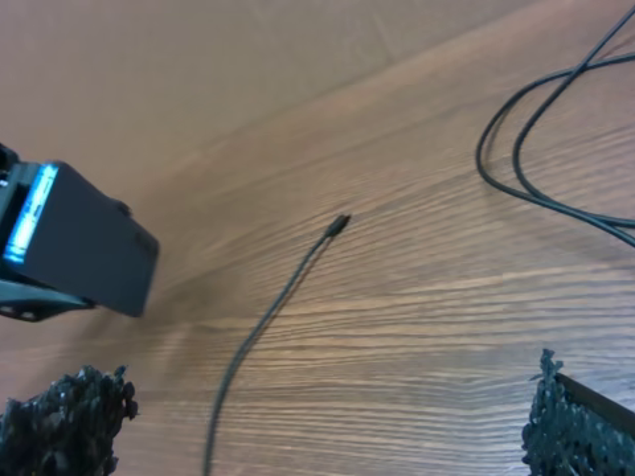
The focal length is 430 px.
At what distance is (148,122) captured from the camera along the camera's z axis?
76.3 centimetres

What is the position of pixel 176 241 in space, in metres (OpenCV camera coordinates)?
(-0.191, 0.005, 0.587)

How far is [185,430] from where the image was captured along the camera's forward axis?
0.362m

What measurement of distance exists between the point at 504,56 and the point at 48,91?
741mm

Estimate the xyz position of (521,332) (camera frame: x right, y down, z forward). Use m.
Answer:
(0.127, 0.059, 0.263)

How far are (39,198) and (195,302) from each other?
229 millimetres

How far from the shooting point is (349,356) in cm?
32.0

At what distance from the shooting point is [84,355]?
1.741ft

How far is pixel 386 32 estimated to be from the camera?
0.558 metres

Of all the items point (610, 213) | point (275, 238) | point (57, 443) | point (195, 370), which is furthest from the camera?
point (275, 238)

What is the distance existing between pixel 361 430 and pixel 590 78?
1.146 ft

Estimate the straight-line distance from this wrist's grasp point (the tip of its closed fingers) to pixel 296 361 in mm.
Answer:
258

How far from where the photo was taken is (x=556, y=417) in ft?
0.278

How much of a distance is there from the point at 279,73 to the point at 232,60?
73mm

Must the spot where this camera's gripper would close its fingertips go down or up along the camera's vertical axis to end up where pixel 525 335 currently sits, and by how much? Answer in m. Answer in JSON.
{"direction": "down", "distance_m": 0.026}

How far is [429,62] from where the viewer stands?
53.0cm

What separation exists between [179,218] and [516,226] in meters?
0.472

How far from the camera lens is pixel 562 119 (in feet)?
1.159

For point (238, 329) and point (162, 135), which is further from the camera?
point (162, 135)

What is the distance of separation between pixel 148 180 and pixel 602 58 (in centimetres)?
71.9

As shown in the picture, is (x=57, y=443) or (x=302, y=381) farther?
(x=302, y=381)

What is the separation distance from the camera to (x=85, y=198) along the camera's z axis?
0.989 feet

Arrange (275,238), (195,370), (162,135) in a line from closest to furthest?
(195,370) → (275,238) → (162,135)

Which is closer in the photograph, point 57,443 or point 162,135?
point 57,443

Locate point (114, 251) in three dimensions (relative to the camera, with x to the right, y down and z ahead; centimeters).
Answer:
(-15.8, 1.1, 33.7)

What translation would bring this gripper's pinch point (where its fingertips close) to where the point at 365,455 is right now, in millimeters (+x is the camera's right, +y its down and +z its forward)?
(28, 102, 173)

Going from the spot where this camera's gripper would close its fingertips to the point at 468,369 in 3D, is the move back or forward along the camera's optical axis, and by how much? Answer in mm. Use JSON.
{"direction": "forward", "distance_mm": 171}
